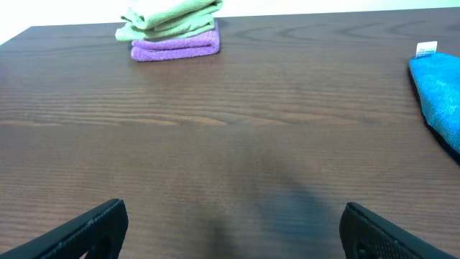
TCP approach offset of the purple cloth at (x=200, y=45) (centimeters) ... 35.7
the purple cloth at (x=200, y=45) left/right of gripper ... left
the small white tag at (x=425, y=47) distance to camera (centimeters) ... 35.7
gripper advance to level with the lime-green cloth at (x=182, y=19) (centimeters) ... 37.5
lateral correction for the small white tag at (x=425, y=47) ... right
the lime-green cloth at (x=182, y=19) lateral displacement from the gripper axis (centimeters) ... left by 8.5
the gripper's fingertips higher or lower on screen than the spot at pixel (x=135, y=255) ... higher
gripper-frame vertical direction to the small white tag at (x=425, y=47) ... up
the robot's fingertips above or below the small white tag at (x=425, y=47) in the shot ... below
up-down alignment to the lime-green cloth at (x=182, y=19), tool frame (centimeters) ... up by 6.8
